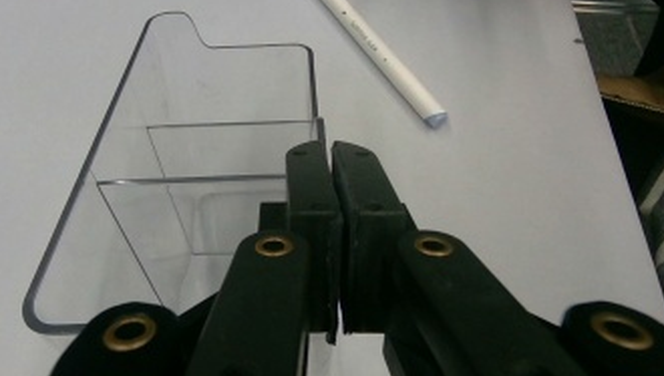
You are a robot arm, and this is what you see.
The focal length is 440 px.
I'd like the distance from the camera to the surface at [608, 29]. No need to be exact.
120 centimeters.
How far does the surface at [353, 65] lie from the point of view of this shot? No need to be exact.
29 centimeters.
I'd like the distance from the camera to the surface at [622, 27]. No need to be exact.
120 centimeters.
Between the surface at [242, 302] and the surface at [13, 131], which is further from where the shot was taken?
The surface at [13, 131].
Give me the depth of the surface at [596, 121]. No need to be exact.
28 centimeters.
Please report the distance between the lens and the surface at [528, 43]. No need to be exact.
30 centimeters.
